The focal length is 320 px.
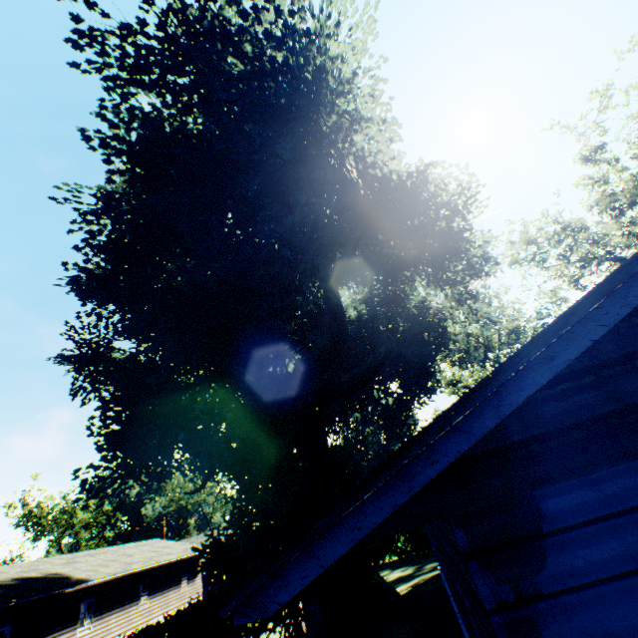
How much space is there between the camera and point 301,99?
9.02 meters

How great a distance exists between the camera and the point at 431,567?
18500mm

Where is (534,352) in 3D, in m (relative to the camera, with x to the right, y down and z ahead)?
(1.20, 0.19, 1.77)

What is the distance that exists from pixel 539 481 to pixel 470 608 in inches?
93.6

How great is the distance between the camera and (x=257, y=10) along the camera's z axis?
736 cm

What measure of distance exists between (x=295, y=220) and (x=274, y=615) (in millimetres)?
14483

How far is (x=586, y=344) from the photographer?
5.94 ft

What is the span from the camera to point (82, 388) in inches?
587

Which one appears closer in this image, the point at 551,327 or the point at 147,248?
the point at 551,327

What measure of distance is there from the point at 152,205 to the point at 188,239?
17.9 feet

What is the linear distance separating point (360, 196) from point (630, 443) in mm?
15684

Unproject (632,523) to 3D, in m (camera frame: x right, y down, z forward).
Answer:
(1.77, 1.15, 1.80)

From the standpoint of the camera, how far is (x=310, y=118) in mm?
9242

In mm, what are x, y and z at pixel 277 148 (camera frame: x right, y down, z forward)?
(-1213, -5012, 9352)

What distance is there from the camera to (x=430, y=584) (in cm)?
1533

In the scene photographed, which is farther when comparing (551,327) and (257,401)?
(257,401)

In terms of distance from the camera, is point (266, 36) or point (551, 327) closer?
point (551, 327)

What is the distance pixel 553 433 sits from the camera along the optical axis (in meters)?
2.09

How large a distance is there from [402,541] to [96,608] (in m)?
21.2

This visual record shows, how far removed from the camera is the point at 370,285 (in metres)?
20.6

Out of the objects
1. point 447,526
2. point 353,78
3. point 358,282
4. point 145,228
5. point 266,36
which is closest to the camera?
point 447,526

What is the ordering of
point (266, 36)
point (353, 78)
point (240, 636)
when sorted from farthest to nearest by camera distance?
point (353, 78)
point (240, 636)
point (266, 36)

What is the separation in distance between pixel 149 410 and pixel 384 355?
41.1ft
